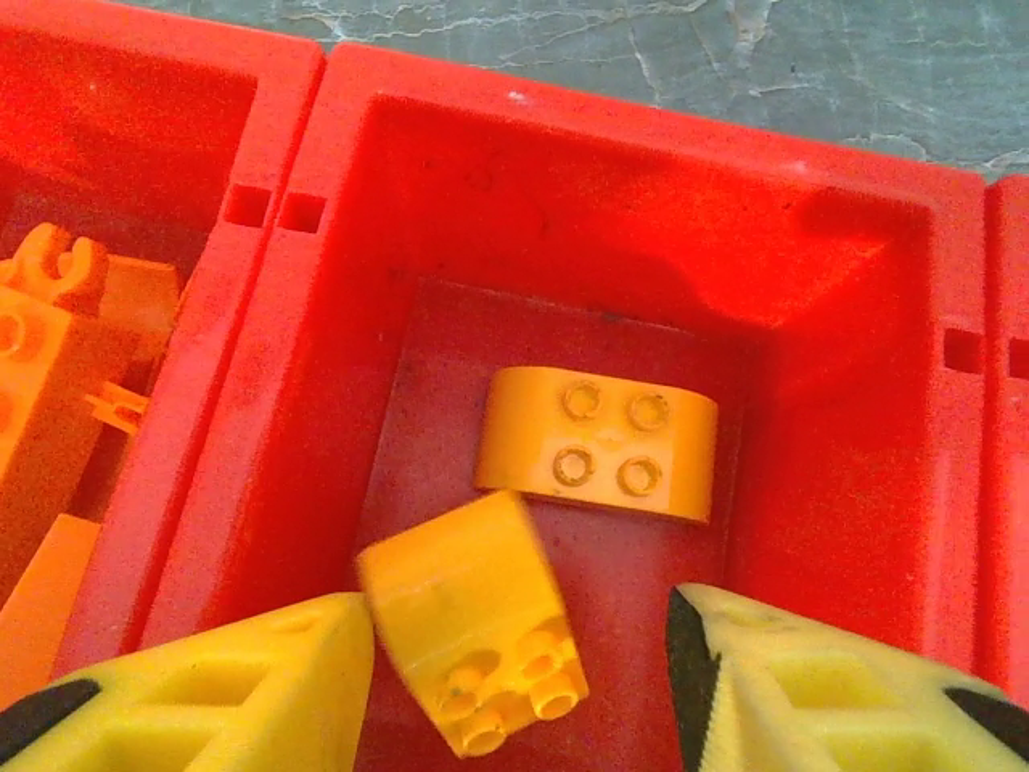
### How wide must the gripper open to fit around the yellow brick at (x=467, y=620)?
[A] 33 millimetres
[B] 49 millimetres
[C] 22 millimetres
[A] 33 millimetres

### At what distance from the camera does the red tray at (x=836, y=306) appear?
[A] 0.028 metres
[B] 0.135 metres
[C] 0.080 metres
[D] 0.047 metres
[B] 0.135 metres

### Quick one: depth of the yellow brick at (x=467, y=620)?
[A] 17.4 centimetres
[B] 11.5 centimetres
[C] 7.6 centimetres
[B] 11.5 centimetres

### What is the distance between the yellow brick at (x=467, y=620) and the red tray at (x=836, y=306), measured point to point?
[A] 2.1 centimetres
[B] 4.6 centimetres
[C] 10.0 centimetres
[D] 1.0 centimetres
[C] 10.0 centimetres

